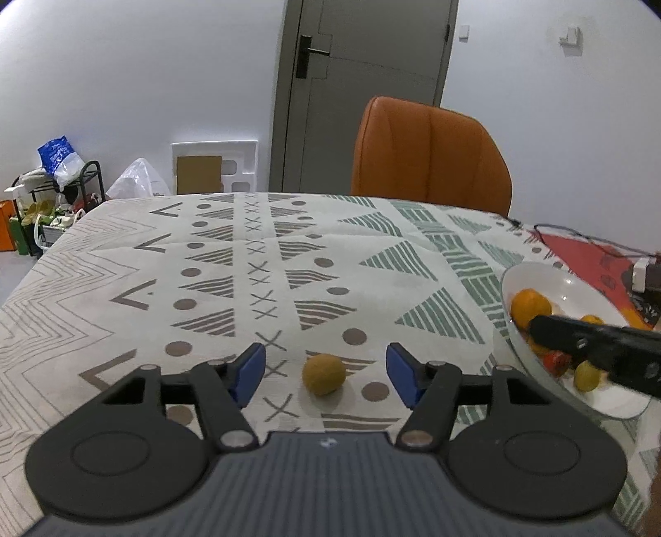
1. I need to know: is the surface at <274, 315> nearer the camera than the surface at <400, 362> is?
nope
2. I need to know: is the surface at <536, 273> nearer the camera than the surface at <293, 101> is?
yep
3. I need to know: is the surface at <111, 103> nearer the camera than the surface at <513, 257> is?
nope
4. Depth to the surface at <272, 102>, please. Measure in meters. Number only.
1.331
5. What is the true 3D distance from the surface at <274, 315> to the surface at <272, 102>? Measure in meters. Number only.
1.438
